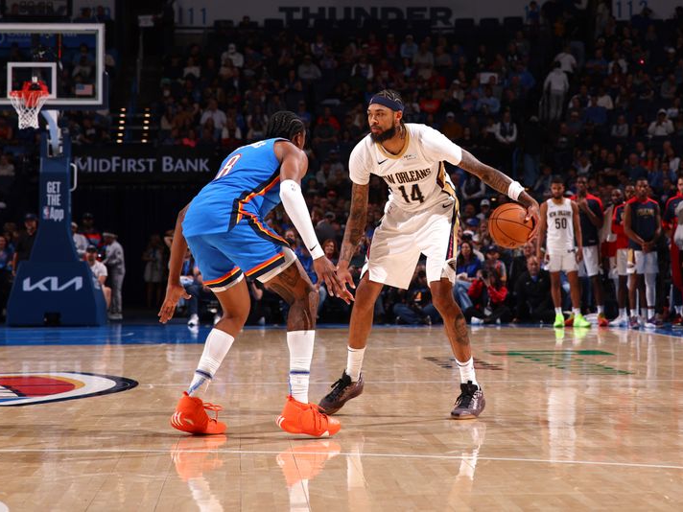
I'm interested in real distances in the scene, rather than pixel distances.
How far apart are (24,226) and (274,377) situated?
11583 mm

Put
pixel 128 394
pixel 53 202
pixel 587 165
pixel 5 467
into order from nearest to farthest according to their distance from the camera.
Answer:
1. pixel 5 467
2. pixel 128 394
3. pixel 53 202
4. pixel 587 165

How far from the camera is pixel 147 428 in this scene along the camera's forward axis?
17.4ft

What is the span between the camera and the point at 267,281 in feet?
17.0

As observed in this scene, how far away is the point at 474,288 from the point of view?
1494cm

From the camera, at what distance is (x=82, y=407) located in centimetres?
603

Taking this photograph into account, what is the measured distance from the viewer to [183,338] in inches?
466

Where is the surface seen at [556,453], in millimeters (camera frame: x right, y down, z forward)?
(1026, 944, 4491)

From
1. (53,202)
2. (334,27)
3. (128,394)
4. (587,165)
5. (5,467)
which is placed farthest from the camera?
(334,27)

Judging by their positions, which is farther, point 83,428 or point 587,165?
point 587,165

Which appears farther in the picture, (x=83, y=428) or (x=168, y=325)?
(x=168, y=325)

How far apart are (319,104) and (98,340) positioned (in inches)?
414

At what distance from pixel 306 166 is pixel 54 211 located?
30.7 feet

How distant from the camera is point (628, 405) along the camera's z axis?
6.08 metres

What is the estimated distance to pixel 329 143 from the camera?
18.8m

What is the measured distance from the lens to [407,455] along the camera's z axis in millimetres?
4479

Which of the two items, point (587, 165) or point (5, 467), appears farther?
point (587, 165)

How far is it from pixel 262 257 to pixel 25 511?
2.05m

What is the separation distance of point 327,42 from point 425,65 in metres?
2.58

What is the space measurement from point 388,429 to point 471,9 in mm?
20191

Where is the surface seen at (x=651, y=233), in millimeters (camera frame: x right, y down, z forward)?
(4399, -320, 13383)

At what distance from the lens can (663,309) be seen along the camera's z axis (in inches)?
568

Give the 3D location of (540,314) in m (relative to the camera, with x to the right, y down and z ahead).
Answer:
(3.14, 0.91, 14.85)
